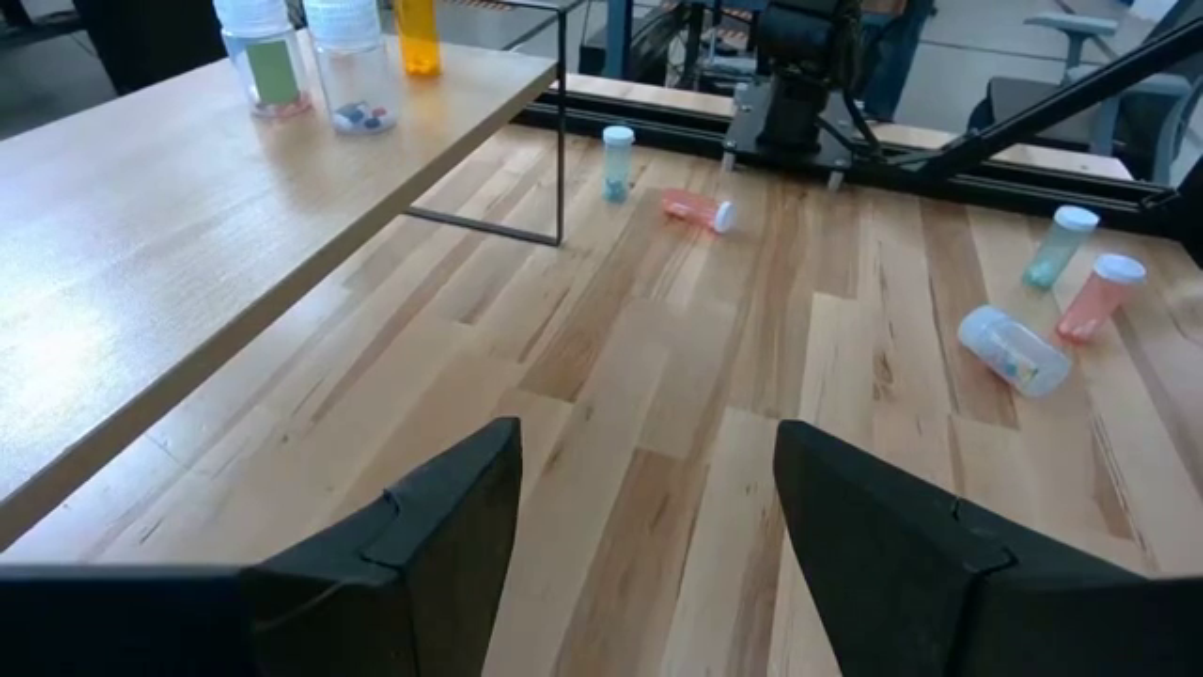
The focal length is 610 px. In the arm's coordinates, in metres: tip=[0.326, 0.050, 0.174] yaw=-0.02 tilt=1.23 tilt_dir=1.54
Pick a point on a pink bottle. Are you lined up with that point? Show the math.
Pink bottle: at (1117, 275)
Spot straight below the gripper: below the picture
Error right in the picture ≈ 0.328 m
Error up in the picture ≈ 0.261 m
Picture right, in the arm's axes = (cos(yaw), sin(yaw)) = (cos(-0.02), sin(-0.02)) = (1.000, -0.020)
Picture up, in the arm's axes = (-sin(yaw), cos(yaw)) = (0.020, 1.000)
Move = error right × picture right + error up × picture up = 0.328 × (1.000, -0.020) + 0.261 × (0.020, 1.000) = (0.333, 0.254) m
New position = tip + move = (0.326, 0.050) + (0.333, 0.254) = (0.659, 0.304) m
Distance to move = √(0.333² + 0.254²) = 0.419 m
Lined up (within 0.02 m)? 0.419 ≥ 0.02, so no
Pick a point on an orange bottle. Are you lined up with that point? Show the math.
Orange bottle: at (420, 59)
Spot straight below the gripper: below the picture
Error right in the picture ≈ -0.124 m
Error up in the picture ≈ 0.323 m
Picture right, in the arm's axes = (cos(yaw), sin(yaw)) = (cos(-0.02), sin(-0.02)) = (1.000, -0.020)
Picture up, in the arm's axes = (-sin(yaw), cos(yaw)) = (0.020, 1.000)
Move = error right × picture right + error up × picture up = -0.124 × (1.000, -0.020) + 0.323 × (0.020, 1.000) = (-0.118, 0.325) m
New position = tip + move = (0.326, 0.050) + (-0.118, 0.325) = (0.208, 0.375) m
Distance to move = √((-0.118)² + 0.325²) = 0.346 m
Lined up (within 0.02 m)? 0.346 ≥ 0.02, so no
